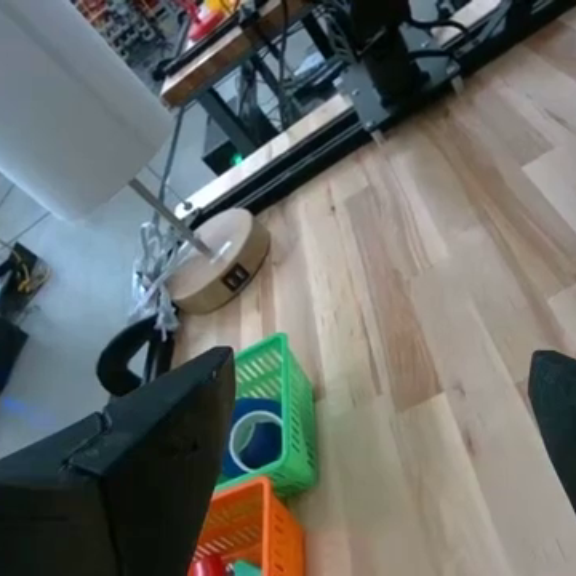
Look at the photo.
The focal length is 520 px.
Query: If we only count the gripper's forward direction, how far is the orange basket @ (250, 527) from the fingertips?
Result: 17.8 cm
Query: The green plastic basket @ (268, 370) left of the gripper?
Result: Yes
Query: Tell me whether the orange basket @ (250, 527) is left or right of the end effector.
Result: Left
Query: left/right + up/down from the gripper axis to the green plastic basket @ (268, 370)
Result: Left 7.1 cm / down 14.6 cm
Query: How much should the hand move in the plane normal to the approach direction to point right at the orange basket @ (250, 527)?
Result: Left 7.3 cm / down 21.3 cm
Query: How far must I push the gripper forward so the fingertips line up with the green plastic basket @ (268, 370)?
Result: 27.6 cm
